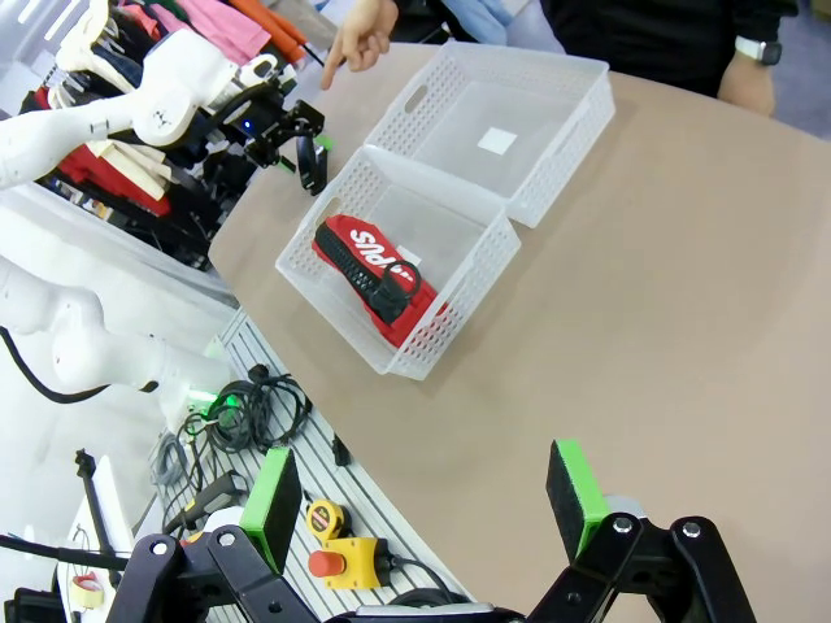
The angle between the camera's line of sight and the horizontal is 49°.
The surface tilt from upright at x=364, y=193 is 10°.
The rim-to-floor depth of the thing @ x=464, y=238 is 2.9 inches.
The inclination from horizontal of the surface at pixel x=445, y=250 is 1°.
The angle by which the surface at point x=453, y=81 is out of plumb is 8°.
